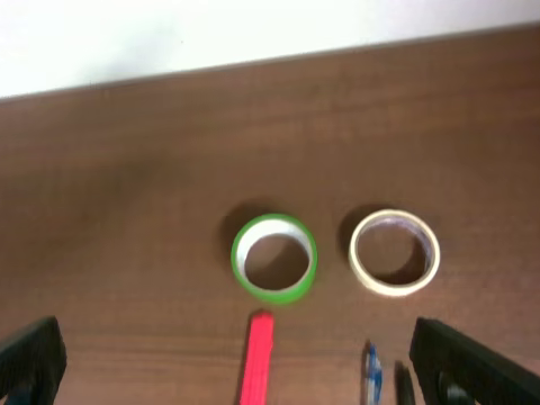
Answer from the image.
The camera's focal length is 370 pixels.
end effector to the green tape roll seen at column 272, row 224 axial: 29.0 cm
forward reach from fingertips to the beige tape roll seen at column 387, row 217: 29.6 cm
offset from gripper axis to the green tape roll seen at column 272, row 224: Right 3.3 cm; down 12.2 cm
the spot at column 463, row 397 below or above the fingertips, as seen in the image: Below
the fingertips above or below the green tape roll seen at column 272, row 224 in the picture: Below
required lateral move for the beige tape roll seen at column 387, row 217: Right
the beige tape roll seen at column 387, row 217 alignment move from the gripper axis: Right 16.3 cm; down 11.6 cm
